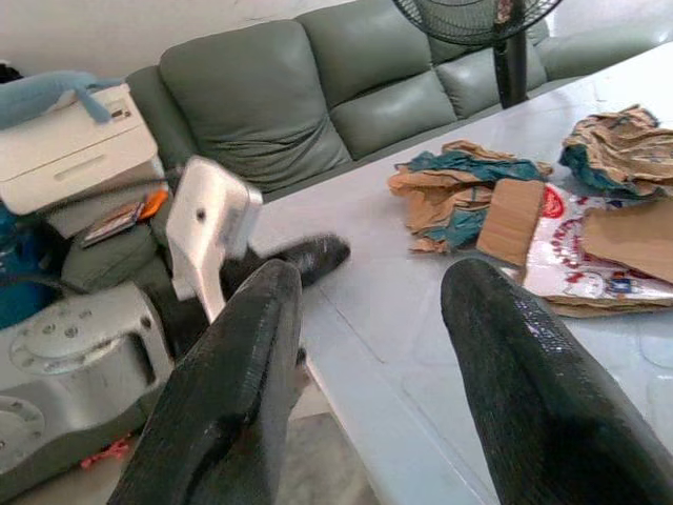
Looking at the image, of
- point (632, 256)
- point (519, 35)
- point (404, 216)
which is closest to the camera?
point (632, 256)

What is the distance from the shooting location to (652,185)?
26.5cm

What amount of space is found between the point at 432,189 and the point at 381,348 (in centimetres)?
17.4

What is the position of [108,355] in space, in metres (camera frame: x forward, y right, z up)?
(0.202, -0.108, -0.050)

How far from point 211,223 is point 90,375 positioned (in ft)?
0.297

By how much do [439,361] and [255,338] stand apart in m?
0.174

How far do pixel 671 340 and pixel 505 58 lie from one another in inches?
30.58

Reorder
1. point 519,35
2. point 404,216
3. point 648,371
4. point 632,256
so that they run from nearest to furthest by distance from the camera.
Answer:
1. point 648,371
2. point 632,256
3. point 404,216
4. point 519,35

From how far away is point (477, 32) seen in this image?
817mm

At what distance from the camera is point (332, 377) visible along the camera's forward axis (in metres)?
0.231

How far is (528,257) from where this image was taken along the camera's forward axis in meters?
0.259

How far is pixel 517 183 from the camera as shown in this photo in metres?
0.311

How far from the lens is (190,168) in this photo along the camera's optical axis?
0.220 meters

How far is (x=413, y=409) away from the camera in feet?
0.656

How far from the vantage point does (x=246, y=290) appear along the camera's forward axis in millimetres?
81

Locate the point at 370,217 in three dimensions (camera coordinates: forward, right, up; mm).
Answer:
(391, 32, 30)

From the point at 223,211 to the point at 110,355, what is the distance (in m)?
0.086

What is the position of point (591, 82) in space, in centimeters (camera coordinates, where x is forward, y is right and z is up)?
(60.0, 36.3, 23.8)

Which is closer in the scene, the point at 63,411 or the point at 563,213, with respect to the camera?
the point at 63,411

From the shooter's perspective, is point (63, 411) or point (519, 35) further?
point (519, 35)

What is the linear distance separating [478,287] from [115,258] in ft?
3.282

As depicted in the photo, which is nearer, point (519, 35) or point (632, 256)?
point (632, 256)

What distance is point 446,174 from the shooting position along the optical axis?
14.02 inches
